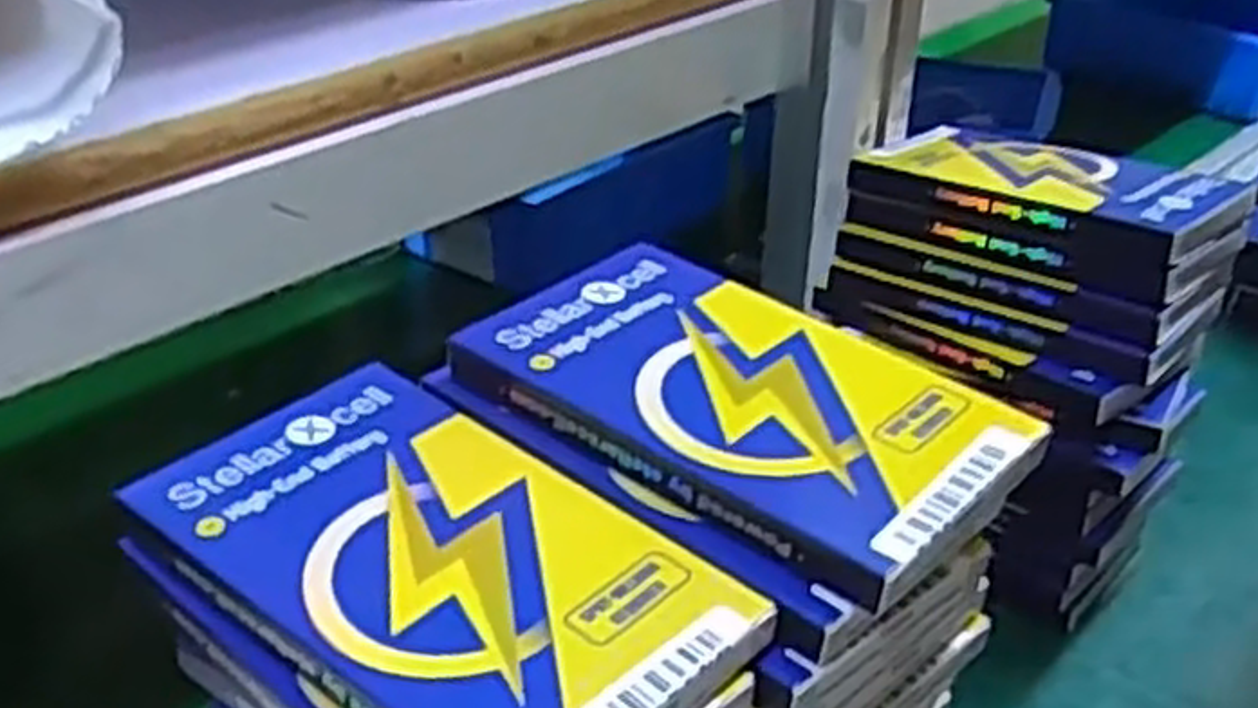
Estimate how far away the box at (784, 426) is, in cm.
34.0
